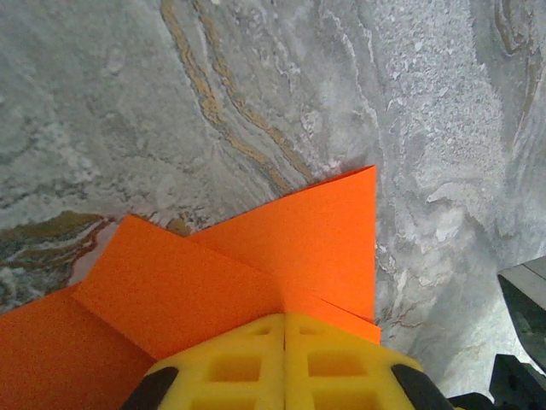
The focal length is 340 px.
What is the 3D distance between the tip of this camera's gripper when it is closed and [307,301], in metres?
0.011

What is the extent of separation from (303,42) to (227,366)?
0.074 m

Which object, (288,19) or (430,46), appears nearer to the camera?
(288,19)

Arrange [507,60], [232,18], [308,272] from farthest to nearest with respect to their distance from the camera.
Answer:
[507,60] → [308,272] → [232,18]

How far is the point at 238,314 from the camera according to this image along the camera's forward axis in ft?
0.264

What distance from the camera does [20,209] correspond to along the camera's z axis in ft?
0.168

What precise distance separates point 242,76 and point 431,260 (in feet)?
0.380

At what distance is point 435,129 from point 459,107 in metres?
0.017

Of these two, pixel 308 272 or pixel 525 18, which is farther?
pixel 525 18

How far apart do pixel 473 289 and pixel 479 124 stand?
9.7 centimetres

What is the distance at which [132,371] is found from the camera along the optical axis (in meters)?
0.068

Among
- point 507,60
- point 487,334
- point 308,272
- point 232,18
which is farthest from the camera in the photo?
point 487,334

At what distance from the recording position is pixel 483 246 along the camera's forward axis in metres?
0.178

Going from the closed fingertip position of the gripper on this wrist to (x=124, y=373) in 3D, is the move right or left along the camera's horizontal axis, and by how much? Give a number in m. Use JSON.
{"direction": "left", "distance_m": 0.032}

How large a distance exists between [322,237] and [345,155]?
0.024m

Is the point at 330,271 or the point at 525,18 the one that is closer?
the point at 330,271

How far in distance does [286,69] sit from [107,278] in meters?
0.057

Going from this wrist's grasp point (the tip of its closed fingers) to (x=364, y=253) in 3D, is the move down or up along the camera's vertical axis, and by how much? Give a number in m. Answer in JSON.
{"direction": "up", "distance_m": 0.020}

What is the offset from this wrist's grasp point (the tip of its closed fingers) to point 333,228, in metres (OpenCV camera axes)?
(0.015, -0.029, 0.002)

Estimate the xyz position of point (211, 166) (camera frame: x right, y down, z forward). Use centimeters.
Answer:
(-1.4, -0.8, 6.9)

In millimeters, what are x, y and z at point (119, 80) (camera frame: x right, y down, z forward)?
(-26, -21, 55)

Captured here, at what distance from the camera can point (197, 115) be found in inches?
2.56

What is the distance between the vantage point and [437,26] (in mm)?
105

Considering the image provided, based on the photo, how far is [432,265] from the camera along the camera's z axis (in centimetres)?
14.6

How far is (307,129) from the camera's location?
0.272 feet

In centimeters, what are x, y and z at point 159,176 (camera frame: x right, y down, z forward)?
(-2.2, -0.6, 6.3)

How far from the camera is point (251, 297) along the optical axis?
8.2 centimetres
